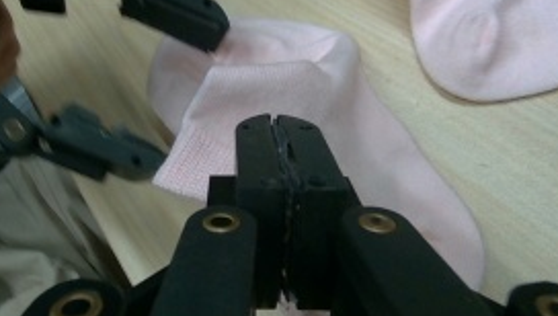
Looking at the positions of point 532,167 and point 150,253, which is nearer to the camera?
point 532,167

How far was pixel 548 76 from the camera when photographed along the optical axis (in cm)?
15.4

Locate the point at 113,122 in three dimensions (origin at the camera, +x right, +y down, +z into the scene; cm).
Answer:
(-8.0, -1.7, 20.9)

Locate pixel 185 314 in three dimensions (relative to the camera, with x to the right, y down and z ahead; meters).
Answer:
(-0.011, 0.018, 0.052)

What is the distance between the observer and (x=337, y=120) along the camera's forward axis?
145 millimetres

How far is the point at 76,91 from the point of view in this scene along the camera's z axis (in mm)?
228

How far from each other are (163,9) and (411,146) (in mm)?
99

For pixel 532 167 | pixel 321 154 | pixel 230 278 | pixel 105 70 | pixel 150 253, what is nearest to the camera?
pixel 230 278

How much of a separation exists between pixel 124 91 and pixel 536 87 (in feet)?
0.574

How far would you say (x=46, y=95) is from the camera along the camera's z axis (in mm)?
234

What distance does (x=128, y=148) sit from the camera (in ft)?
0.444

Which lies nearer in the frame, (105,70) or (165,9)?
(165,9)

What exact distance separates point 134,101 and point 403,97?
12.4cm

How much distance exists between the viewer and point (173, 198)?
179mm

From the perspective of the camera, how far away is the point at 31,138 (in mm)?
126

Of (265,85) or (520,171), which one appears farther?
(520,171)

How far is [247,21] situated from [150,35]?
0.070 m

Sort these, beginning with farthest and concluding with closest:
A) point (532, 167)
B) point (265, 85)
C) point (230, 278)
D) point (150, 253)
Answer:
point (150, 253) → point (532, 167) → point (265, 85) → point (230, 278)

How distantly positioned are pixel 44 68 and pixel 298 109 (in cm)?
18.7

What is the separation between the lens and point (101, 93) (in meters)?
0.222

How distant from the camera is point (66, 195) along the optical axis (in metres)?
0.270

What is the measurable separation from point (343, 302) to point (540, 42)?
13.2 cm

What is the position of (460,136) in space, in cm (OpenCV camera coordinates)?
(6.0, -0.8, 15.6)
